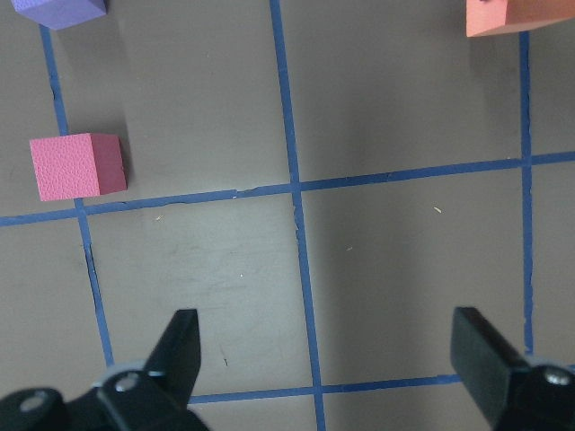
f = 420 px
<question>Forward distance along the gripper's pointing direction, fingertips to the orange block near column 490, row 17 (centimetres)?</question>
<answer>23.6 centimetres forward.</answer>
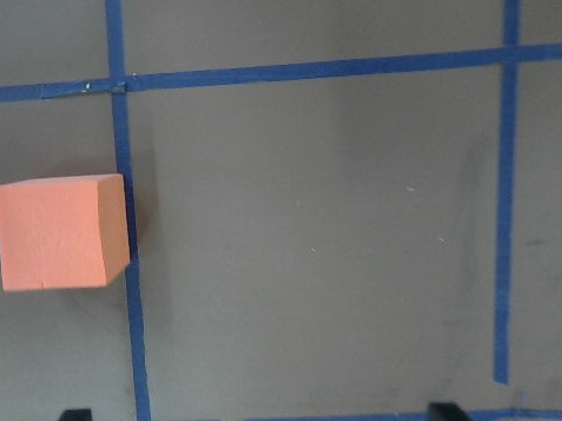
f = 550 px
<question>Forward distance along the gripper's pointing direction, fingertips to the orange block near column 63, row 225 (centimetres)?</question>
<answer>14.5 centimetres forward.</answer>
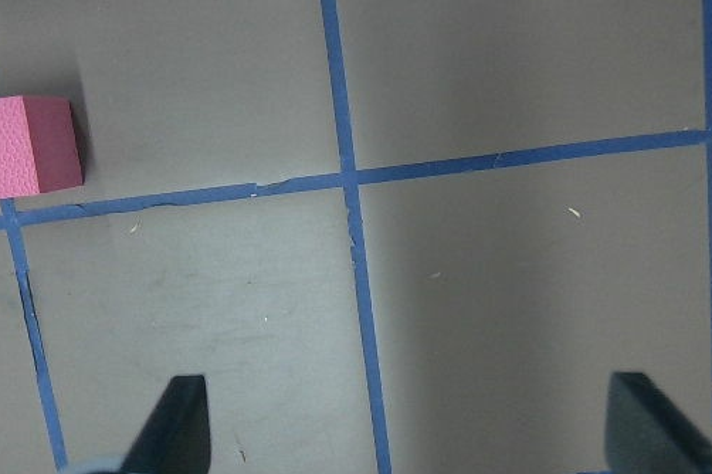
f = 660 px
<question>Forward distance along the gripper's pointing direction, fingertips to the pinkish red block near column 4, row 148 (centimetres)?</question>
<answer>24.0 centimetres forward.</answer>
